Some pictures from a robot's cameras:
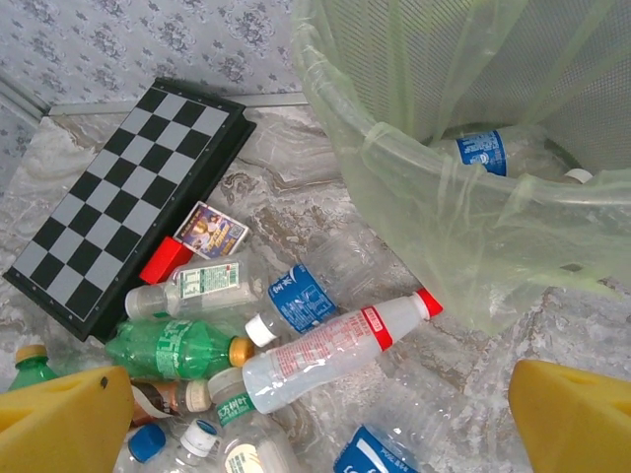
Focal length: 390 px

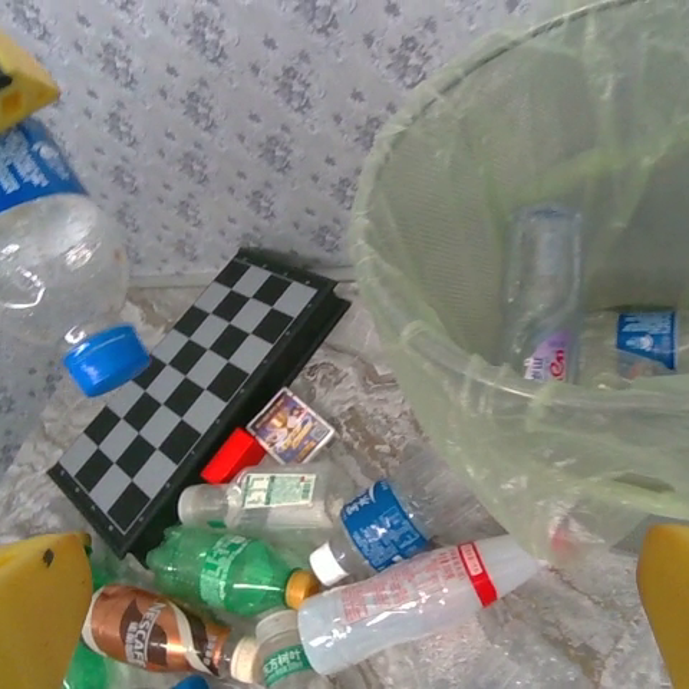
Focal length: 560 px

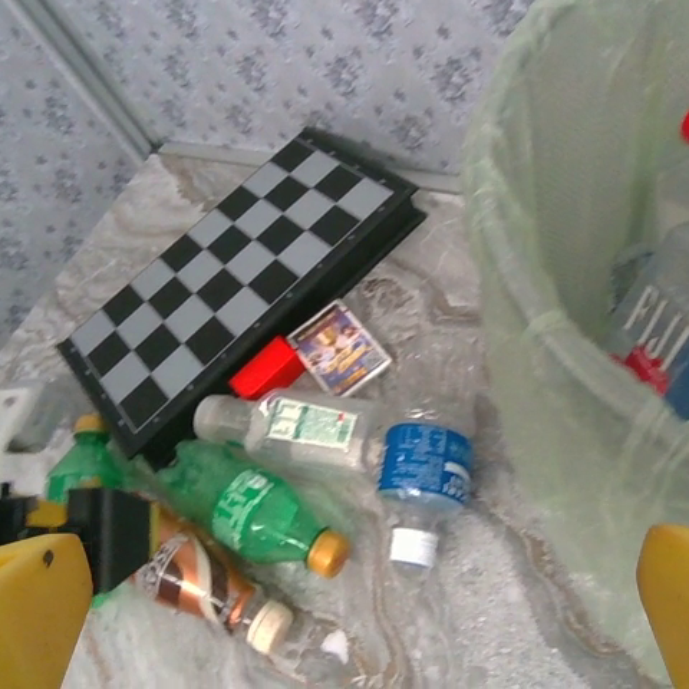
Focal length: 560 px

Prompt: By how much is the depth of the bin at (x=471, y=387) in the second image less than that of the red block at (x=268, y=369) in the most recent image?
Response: 0.282 meters

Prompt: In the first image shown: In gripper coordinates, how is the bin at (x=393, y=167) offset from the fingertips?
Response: 0.031 meters right; 0.031 meters up; 0.084 meters forward

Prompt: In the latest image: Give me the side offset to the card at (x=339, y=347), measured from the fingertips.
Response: 0.016 meters left

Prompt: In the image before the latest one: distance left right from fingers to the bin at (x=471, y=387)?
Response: 0.041 meters right

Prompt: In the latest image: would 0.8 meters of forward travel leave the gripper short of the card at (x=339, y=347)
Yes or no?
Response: no

